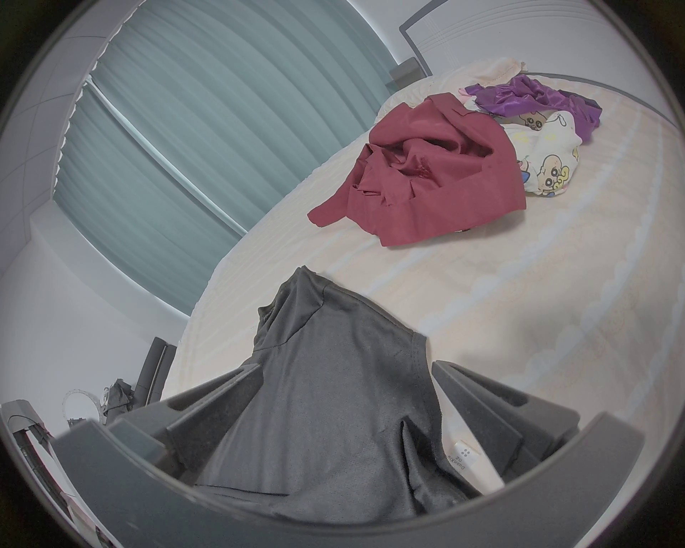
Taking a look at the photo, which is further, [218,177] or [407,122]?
[218,177]

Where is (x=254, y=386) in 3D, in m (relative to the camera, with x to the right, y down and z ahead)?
(-0.044, 0.056, 0.078)

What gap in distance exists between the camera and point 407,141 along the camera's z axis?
22.6 centimetres

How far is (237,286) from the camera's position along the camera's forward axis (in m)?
0.577

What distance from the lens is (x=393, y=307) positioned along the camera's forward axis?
18.3cm

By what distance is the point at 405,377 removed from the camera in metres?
0.130

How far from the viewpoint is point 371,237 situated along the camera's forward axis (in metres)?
0.270

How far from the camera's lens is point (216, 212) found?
134.8 cm

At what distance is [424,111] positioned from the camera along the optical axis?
0.658 ft

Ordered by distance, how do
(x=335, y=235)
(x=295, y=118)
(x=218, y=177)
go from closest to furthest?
(x=335, y=235) < (x=295, y=118) < (x=218, y=177)

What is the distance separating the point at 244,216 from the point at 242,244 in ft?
1.729

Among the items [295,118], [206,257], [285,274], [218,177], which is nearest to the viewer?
[285,274]

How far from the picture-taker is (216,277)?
40.39 inches

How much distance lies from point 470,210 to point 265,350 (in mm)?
299

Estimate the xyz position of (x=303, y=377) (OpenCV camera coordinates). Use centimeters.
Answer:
(-4.4, 11.7, 19.2)

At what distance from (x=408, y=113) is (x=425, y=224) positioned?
200 millimetres

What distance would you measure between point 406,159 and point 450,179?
6.9 centimetres

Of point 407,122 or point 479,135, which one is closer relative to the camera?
point 479,135

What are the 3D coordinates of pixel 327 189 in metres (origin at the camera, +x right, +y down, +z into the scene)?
(-0.047, -0.276, 0.568)

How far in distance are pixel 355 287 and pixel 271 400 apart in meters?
0.181

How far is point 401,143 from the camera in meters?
0.246

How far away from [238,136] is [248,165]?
233 mm

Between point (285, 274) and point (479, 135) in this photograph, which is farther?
point (285, 274)
